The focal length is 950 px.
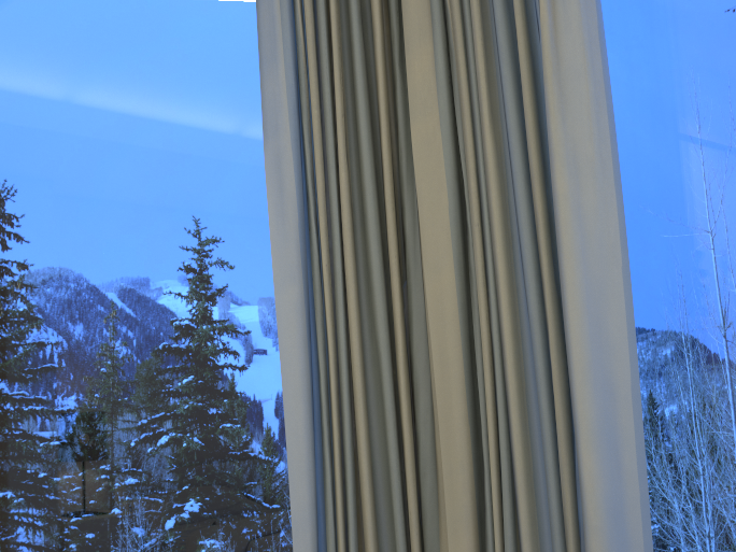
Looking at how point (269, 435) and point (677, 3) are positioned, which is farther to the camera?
point (269, 435)

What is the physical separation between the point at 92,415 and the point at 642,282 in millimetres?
926

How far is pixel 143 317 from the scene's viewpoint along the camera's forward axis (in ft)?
5.37

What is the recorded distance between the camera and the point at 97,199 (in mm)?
1664

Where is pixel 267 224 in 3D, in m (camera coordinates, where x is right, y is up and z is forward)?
(-0.18, 0.09, 1.66)

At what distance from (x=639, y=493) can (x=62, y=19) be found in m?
1.26

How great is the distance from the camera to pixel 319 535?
1.50 m

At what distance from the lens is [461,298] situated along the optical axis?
1.45 meters

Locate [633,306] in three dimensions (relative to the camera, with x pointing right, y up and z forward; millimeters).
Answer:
(354, -40, 1300)

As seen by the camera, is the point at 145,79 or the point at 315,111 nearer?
the point at 315,111

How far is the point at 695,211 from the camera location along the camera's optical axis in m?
1.33

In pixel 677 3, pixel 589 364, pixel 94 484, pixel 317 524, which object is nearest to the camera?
pixel 589 364

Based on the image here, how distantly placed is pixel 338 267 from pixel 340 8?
1.46 feet

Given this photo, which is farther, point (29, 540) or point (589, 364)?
point (29, 540)

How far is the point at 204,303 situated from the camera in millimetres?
1640

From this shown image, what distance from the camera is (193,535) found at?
1.59 metres

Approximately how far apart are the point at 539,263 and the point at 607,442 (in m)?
0.27

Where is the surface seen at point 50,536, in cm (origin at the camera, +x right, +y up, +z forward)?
(-54, -44, 159)

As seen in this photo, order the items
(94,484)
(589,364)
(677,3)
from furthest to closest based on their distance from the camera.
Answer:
(94,484), (677,3), (589,364)

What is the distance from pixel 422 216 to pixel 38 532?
839mm

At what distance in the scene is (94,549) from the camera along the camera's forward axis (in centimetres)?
159

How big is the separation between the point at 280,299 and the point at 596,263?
0.49 metres

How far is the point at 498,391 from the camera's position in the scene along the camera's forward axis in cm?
139
